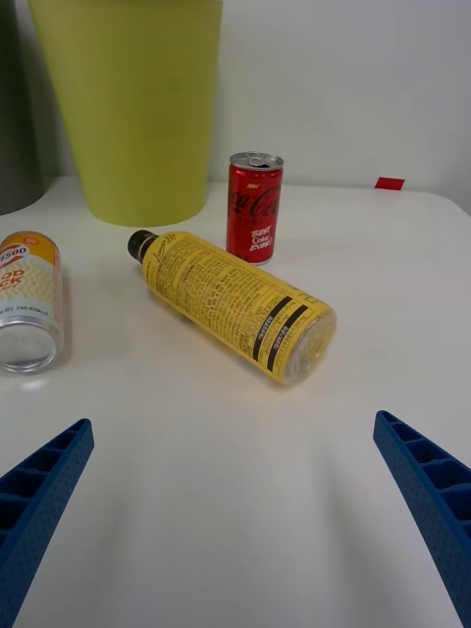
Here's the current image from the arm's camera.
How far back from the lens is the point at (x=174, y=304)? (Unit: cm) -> About 31.8 centimeters
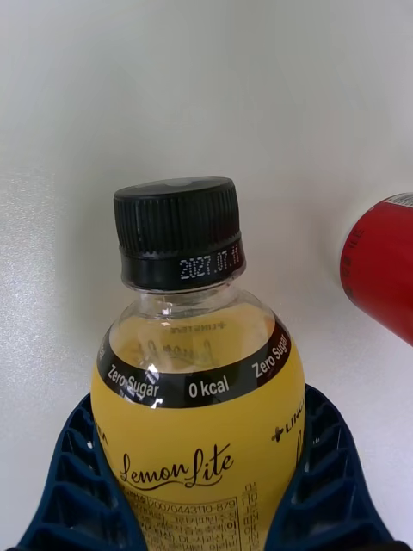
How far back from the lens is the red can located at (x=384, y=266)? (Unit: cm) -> About 11.4 centimeters
